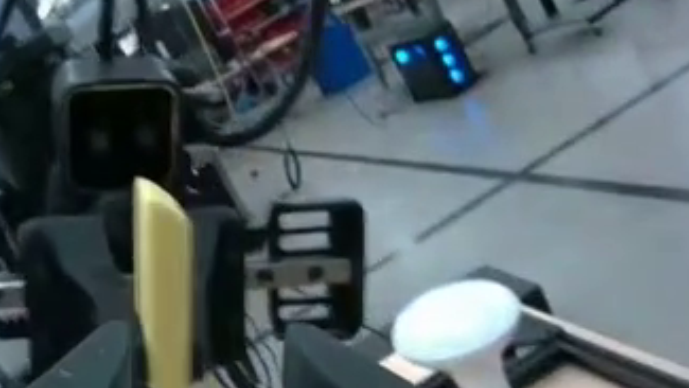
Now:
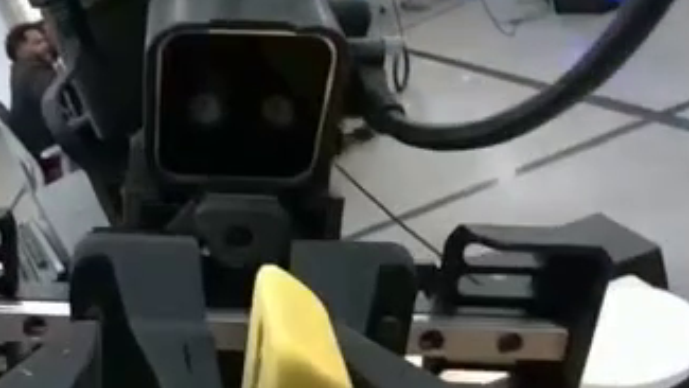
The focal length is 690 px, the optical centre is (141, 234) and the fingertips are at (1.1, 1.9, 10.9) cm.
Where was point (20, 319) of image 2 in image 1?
out of view
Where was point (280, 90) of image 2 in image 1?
[145, 122]
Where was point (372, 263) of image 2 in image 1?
[215, 221]
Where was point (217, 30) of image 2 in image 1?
[100, 87]
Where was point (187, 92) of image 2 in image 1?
[86, 129]
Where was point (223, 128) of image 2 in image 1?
[111, 153]
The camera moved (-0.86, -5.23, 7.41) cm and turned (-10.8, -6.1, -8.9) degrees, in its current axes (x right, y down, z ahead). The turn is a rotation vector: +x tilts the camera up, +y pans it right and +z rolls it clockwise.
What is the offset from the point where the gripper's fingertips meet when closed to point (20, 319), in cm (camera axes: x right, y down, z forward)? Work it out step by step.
Same point in image 1: out of view, so can't triangulate
Depth ≈ 18.2 cm
Right of the camera = (x - centre x) * depth / focal length = (20 - 141) * 18.2 / 690 = -3.2 cm
Down from the camera = (y - centre y) * depth / focal length = (319 - 234) * 18.2 / 690 = 2.2 cm
From the fingertips = (right, down, depth) - fingertips = (-3.2, 2.2, 18.2) - (1.1, 1.9, 10.9) = (-4.3, 0.3, 7.3) cm
Between the fingers? no
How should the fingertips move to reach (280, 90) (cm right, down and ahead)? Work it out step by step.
Same point in image 1: (145, 122)
Lens distortion: small
Without the rotation = (145, 122) rotated by (10.8, 6.1, 8.9) degrees = (250, -10)
Disparity in y = -10 - 90 = -100 px
Pixels from centre = -10 - 234 = -244 px
Depth = (focal length * move down - pixels from centre * move ahead) / disparity = (690 * (-5.23) - (-244) * 7.41) / (-100) = (-3608.7 - (-1808.04)) / (-100) = -1800.66 / (-100) = 18.0 cm
Right of the camera = (x - centre x) * depth / focal length = (280 - 141) * 18.0 / 690 = 3.6 cm
Down from the camera = (y - centre y) * depth / focal length = (90 - 234) * 18.0 / 690 = -3.8 cm
From the fingertips = (right, down, depth) - fingertips = (3.6, -3.8, 18.0) - (1.1, 1.9, 10.9) = (2.5, -5.7, 7.1) cm
Between the fingers? no
